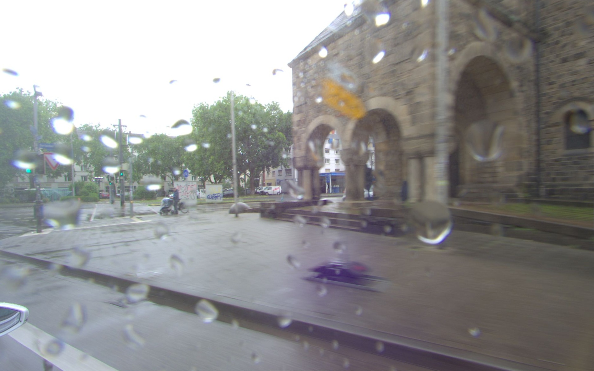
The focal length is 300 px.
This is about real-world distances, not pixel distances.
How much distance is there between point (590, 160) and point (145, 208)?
26863 mm

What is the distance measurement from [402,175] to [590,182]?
689 cm

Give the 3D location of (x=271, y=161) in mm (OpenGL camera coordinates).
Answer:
(-6176, 6853, -72073)

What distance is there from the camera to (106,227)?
12.8 metres

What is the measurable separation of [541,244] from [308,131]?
8883 millimetres

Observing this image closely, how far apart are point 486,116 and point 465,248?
8343 millimetres

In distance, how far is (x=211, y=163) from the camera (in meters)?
59.4

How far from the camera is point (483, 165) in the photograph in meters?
12.2

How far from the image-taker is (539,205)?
35.0 ft

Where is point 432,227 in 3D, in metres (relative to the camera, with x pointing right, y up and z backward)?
(3.53, -0.92, -7.95)

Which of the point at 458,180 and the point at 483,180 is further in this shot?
the point at 458,180

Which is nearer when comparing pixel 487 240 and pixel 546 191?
pixel 487 240

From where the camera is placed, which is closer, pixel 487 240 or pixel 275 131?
pixel 487 240

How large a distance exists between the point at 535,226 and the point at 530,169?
22.2ft

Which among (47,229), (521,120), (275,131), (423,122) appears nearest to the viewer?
(423,122)

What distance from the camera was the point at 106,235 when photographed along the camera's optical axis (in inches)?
387

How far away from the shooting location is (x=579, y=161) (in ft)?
36.4

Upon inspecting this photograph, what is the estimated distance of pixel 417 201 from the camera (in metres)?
8.78

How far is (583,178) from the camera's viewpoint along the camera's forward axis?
11.0m

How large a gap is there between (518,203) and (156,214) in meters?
20.0

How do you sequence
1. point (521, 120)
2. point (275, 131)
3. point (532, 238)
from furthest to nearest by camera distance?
point (275, 131)
point (521, 120)
point (532, 238)

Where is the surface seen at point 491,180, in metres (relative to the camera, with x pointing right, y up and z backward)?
(7.66, 0.42, -12.00)

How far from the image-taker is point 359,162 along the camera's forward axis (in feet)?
36.6
